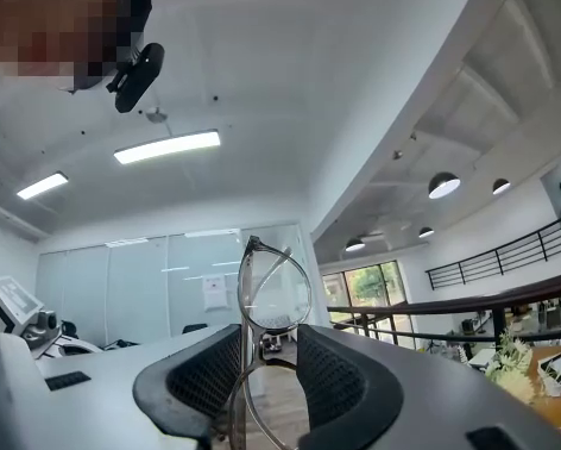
What's the range from the camera to the surface at (x=307, y=235)? Reply in plain English.
In camera coordinates, the surface at (x=307, y=235) has a depth of 2.77 metres.
Ranking the surface at (x=386, y=232) and the surface at (x=174, y=307) by distance from the camera, which comes out farther? Reply in plain English.
From the camera's viewpoint, the farther of the surface at (x=386, y=232) and the surface at (x=174, y=307) is the surface at (x=386, y=232).
How far off is the surface at (x=340, y=276) from whoever took this picture? Reply in plain English.
In this image, the depth of the surface at (x=340, y=276) is roughly 6.19 metres.
Would you say the surface at (x=429, y=282) is behind the surface at (x=186, y=235), depth-wise, from the camera's view? Write 1 for yes and 0 for no.
1
Range to the surface at (x=301, y=249)? Reply in plain English.
Relative to the camera, the surface at (x=301, y=249) sits at a depth of 2.71 metres.
Distance, the surface at (x=174, y=307) to the surface at (x=429, y=282)? Reply in plain English.
From the surface at (x=174, y=307) to the surface at (x=429, y=282) it is 8.71 metres.
distance from the surface at (x=386, y=232) to the surface at (x=301, y=249)? Reply in plain English.
Measured in 3D, the distance from the surface at (x=386, y=232) to the surface at (x=301, y=249) is 3.57 metres.
I'm wondering how far the surface at (x=307, y=235) is from the surface at (x=186, y=235). Reply in plain English.
The direct distance between the surface at (x=186, y=235) and the surface at (x=307, y=235) works out to 1.86 metres.
